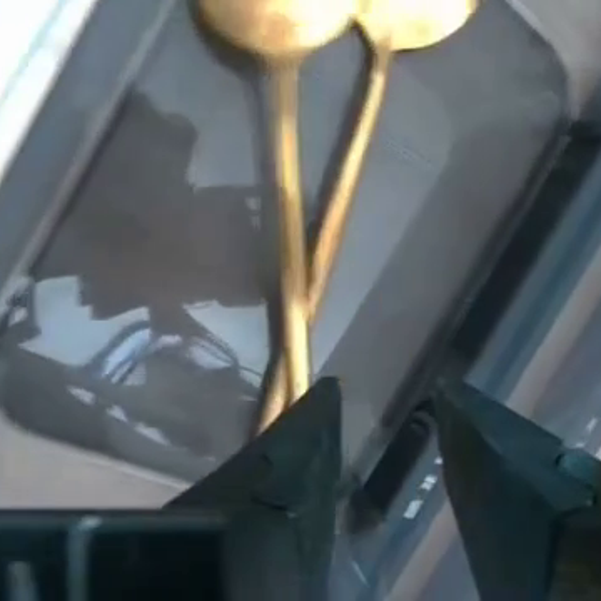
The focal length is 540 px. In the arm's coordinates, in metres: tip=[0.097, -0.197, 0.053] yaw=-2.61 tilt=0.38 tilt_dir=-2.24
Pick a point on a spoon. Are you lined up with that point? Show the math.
Spoon: pixel (279, 27)
Where the gripper would land: (313, 322)
Gap right in the image ≈ -0.010 m
Gap up in the image ≈ 0.080 m
Image right, in the arm's axes = (cos(yaw), sin(yaw)) = (cos(-2.61), sin(-2.61)) = (-0.862, -0.507)
Image up, in the arm's axes = (-sin(yaw), cos(yaw)) = (0.507, -0.862)
Move = gap right × image right + gap up × image up = -0.010 × (-0.862, -0.507) + 0.080 × (0.507, -0.862) = (0.049, -0.064) m
Goal = tip + move = (0.097, -0.197) + (0.049, -0.064) = (0.146, -0.261) m
Length of the move = √(0.049² + (-0.064)²) = 0.081 m
Lined up (within 0.02 m)? 0.081 ≥ 0.02, so no
